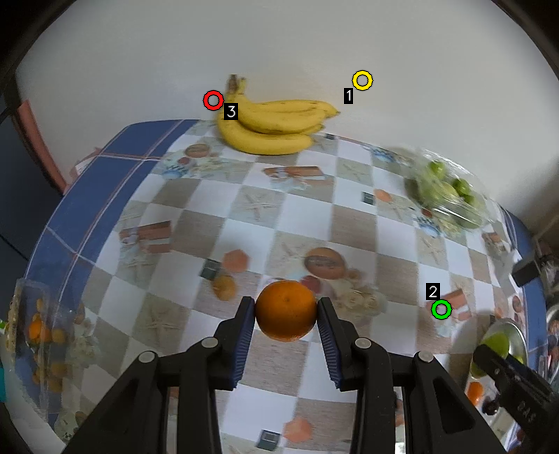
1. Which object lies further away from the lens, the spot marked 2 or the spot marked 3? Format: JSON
{"estimate": "spot marked 3"}
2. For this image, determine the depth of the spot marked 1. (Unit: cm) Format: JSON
{"estimate_cm": 28.3}
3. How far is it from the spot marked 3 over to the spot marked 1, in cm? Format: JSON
{"estimate_cm": 31.0}
